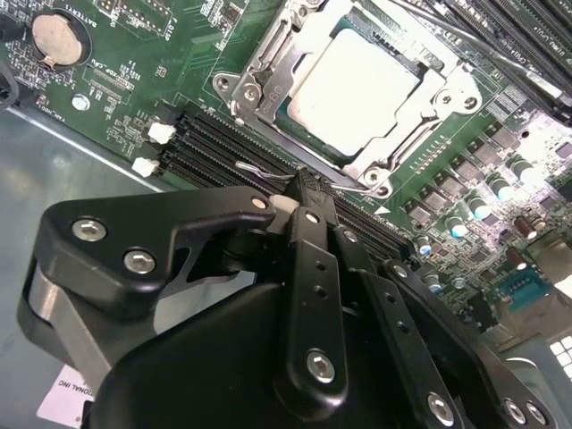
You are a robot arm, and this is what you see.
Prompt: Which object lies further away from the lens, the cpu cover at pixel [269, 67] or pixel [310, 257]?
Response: cpu cover at pixel [269, 67]

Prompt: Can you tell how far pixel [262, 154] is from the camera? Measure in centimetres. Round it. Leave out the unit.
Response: 17

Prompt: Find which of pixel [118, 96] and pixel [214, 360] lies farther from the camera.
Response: pixel [118, 96]

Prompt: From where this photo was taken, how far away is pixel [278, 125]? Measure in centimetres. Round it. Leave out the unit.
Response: 16

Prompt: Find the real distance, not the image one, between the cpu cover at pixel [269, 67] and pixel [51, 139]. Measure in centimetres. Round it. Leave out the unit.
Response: 11

